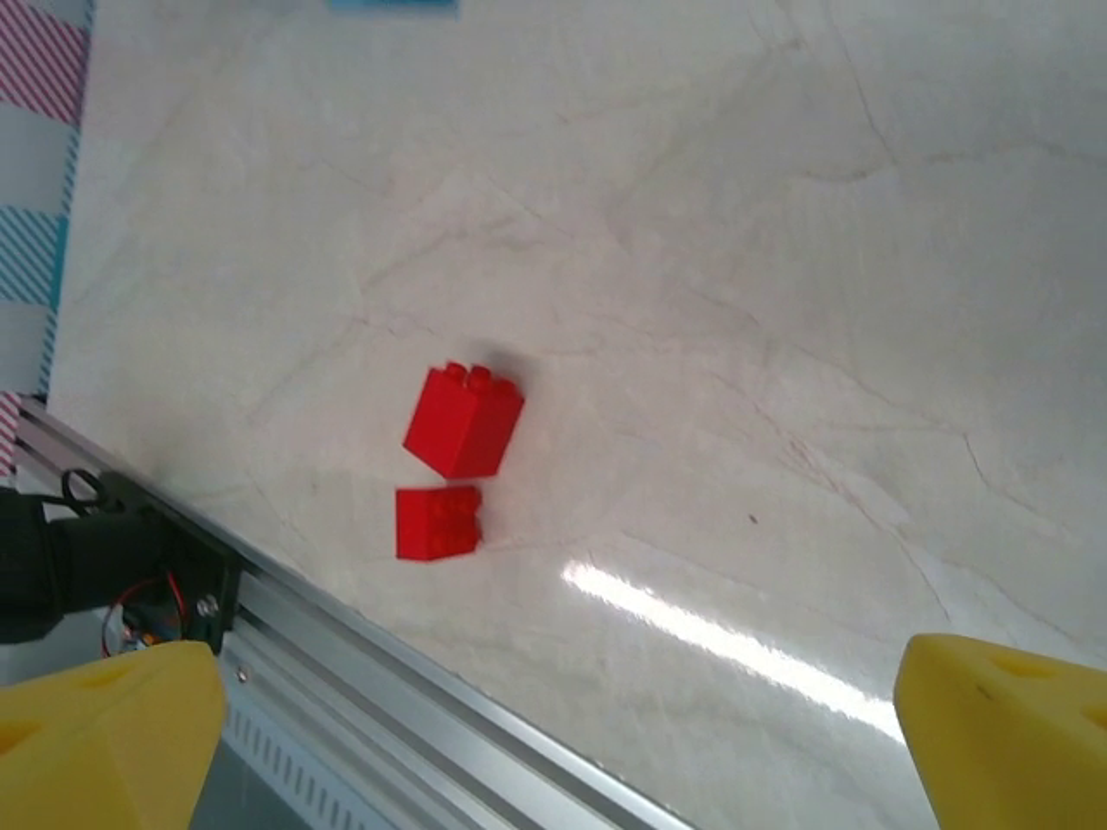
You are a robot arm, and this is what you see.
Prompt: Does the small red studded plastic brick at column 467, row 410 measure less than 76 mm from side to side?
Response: yes

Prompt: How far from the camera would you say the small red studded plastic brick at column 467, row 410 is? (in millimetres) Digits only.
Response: 275

